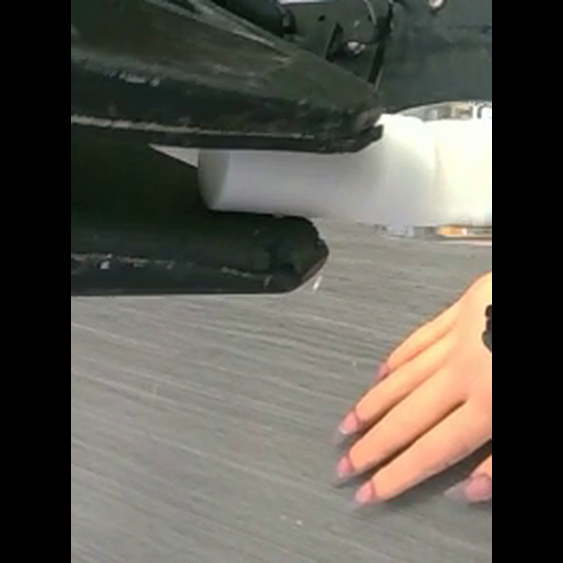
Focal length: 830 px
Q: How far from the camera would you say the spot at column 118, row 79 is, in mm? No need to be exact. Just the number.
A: 89
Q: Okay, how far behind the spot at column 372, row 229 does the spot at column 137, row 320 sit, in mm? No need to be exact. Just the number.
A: 97
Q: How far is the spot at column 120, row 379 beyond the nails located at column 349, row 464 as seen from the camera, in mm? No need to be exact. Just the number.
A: 135
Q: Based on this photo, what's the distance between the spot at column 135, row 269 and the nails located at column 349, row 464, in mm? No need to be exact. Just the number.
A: 317
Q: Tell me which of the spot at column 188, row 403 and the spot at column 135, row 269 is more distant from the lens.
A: spot at column 188, row 403
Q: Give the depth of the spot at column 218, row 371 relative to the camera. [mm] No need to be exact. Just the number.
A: 490
